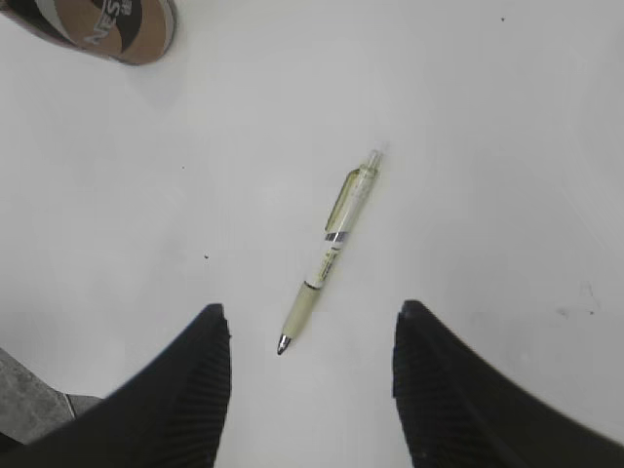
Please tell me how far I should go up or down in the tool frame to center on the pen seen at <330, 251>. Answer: For the arm to point straight at the pen seen at <330, 251>, its up/down shift in the gripper's frame is 70 mm down.
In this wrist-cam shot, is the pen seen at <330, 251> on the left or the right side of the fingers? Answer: Compared with the jaws, the pen seen at <330, 251> is off to the right.
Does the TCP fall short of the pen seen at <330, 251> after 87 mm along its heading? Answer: Yes
